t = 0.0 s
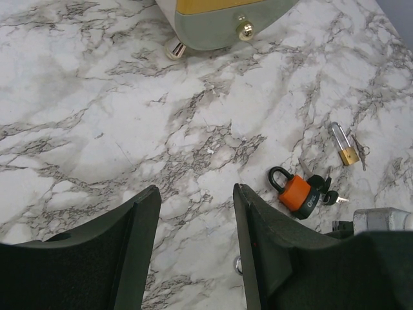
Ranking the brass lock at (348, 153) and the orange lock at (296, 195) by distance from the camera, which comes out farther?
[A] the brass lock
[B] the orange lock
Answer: A
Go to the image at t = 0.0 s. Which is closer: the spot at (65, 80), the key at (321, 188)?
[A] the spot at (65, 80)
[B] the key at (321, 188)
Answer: A
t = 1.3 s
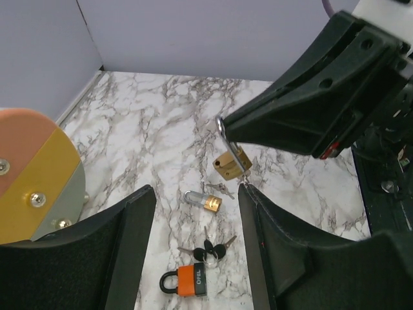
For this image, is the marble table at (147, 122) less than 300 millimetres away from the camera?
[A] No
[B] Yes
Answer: A
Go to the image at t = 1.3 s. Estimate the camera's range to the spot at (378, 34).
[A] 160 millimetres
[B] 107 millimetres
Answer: A
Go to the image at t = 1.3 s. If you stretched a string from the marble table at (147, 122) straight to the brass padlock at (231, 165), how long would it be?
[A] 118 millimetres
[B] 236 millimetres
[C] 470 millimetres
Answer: C
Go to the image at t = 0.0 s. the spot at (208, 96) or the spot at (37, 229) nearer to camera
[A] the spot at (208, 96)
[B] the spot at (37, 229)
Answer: B
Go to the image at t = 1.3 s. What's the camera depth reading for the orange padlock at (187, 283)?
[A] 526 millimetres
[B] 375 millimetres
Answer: B
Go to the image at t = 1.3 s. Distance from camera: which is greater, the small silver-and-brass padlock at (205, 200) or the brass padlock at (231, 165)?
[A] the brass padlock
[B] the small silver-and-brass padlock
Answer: B
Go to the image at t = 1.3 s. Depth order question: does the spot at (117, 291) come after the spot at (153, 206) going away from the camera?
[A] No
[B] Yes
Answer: A
